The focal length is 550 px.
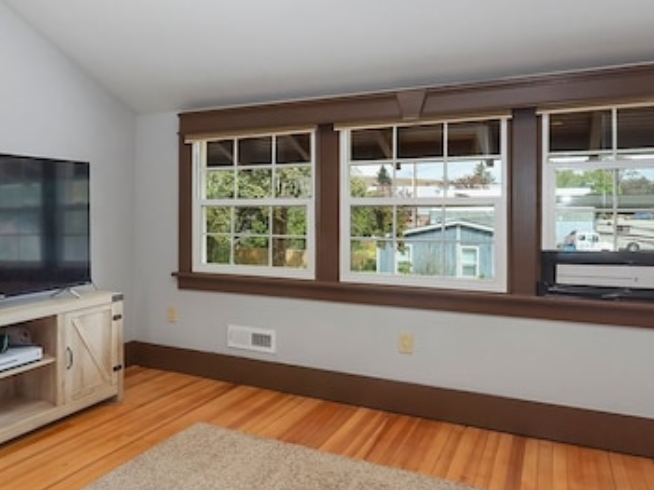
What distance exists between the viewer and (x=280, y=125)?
3881 mm

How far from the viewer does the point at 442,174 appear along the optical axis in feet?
12.1

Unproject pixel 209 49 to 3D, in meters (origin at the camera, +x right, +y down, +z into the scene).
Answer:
(-0.76, -1.26, 3.39)

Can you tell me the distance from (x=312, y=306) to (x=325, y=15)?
1915 millimetres

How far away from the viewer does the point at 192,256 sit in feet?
13.7

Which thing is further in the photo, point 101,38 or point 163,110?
point 163,110

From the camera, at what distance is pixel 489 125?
3540 mm

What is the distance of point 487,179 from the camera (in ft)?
11.8

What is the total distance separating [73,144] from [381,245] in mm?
2275

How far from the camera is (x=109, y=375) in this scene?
342cm

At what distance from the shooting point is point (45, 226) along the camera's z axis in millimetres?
3053

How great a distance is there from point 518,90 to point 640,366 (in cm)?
162

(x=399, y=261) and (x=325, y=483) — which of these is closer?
(x=325, y=483)

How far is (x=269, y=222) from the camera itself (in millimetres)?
4096

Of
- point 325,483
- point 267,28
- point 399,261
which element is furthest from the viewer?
point 399,261

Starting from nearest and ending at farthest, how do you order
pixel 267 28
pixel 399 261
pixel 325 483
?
pixel 325 483 < pixel 267 28 < pixel 399 261

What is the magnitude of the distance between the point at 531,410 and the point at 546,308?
0.59 m

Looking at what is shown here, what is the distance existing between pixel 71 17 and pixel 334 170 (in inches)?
78.3

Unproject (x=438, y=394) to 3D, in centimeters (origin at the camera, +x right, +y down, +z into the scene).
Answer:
(65, 91, 361)

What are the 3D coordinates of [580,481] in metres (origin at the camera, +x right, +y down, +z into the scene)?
(1.17, 1.12, 2.94)

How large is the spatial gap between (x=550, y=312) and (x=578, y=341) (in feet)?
0.67

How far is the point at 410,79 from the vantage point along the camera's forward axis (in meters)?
3.53
